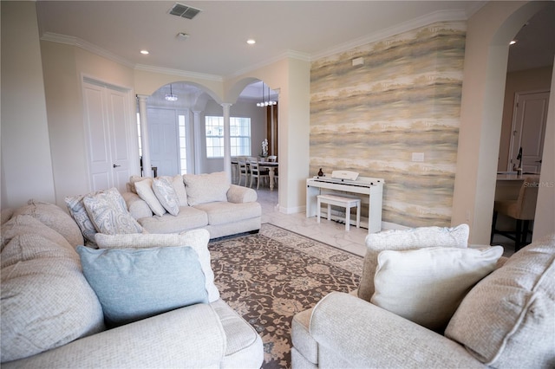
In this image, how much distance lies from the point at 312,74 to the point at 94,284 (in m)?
5.08

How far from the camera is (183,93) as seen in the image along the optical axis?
29.8ft

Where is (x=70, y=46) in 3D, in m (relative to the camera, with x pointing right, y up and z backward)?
(-3.16, 2.11, -4.43)

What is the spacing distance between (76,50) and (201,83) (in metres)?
2.62

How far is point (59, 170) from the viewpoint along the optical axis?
14.8ft

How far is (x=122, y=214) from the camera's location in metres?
2.54

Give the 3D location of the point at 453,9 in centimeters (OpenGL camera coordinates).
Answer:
(212, 210, -348)

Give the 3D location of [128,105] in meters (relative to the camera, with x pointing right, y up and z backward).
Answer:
(-2.97, 1.58, -5.78)

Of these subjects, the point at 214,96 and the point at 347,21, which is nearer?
the point at 347,21

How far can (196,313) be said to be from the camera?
111 centimetres

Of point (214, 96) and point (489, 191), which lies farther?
point (214, 96)

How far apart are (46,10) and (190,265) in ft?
13.5

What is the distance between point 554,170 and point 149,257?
9.79 ft

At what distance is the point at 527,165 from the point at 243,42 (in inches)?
252

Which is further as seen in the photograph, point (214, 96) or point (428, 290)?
point (214, 96)

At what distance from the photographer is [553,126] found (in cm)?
232

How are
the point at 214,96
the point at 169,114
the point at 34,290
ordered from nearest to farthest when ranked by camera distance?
the point at 34,290, the point at 214,96, the point at 169,114

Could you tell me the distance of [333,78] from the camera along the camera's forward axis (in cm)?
499

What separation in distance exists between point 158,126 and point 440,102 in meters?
7.67

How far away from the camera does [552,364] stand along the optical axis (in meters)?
0.76

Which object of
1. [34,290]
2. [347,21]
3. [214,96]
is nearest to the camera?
[34,290]

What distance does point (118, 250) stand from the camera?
114 cm

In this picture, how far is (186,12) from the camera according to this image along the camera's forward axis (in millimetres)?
3535
